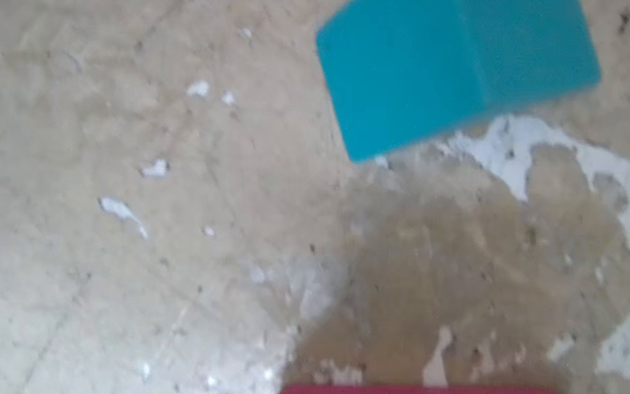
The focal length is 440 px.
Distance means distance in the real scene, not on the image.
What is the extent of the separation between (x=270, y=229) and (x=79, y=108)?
0.053m

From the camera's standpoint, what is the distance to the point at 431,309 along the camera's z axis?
97 mm

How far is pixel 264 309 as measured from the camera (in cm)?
10.8

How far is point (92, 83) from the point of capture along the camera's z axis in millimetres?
117

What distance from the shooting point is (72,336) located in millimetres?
121

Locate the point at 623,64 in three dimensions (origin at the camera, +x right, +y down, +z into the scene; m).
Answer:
(0.067, -0.027, 0.085)

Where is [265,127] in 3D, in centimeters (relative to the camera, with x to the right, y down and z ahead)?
(-1.0, -1.5, 10.6)

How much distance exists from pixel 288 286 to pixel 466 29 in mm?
66

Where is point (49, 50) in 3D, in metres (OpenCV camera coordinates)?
(-0.060, -0.032, 0.120)

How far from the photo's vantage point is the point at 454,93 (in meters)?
0.071

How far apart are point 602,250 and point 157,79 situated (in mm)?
108

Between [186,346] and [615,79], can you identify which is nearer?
[615,79]

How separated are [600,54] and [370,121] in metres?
0.052

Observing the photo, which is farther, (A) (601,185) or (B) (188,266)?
(B) (188,266)

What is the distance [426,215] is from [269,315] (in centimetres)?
4.2

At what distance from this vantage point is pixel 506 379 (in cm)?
9.3

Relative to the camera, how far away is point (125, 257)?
0.116 metres

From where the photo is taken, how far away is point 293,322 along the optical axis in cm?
10.6

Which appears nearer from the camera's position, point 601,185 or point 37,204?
point 601,185

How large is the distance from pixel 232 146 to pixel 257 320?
0.125 feet

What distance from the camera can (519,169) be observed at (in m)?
0.091
